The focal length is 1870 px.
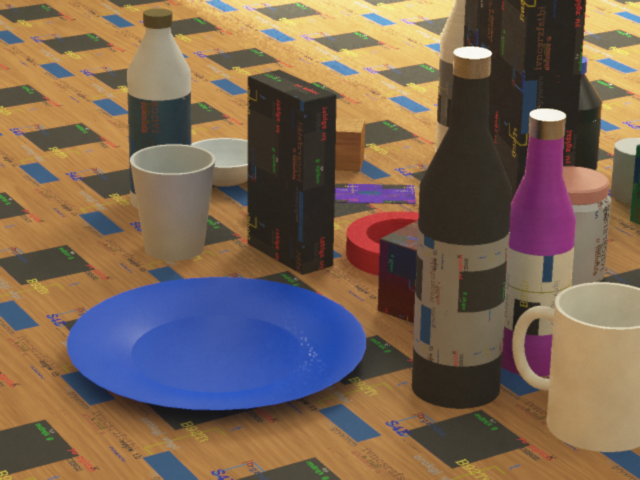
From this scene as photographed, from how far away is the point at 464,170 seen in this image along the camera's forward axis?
1501mm

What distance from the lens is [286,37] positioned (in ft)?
8.337

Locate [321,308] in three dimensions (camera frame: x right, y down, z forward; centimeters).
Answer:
(0.1, 6.3, 171.7)

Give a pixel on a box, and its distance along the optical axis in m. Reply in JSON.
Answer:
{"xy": [291, 170], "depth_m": 1.792}

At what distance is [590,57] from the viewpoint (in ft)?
8.136

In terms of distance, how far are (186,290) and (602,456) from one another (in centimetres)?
44.8

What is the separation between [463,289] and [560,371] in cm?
10.3

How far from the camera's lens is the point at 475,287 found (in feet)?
5.021

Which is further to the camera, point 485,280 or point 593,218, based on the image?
point 593,218

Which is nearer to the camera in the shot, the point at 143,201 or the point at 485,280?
the point at 485,280

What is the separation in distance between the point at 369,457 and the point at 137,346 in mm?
274

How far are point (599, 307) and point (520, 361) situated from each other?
8.0 cm

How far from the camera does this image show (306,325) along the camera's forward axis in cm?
169.7

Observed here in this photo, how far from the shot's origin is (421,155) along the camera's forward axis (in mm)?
2130

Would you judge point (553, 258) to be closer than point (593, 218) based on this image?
Yes

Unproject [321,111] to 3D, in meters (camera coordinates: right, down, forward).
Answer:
(0.001, -0.121, 1.765)

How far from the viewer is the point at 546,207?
5.166 ft

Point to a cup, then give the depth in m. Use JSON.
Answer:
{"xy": [173, 198], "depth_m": 1.811}

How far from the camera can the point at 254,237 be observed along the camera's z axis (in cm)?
187.3
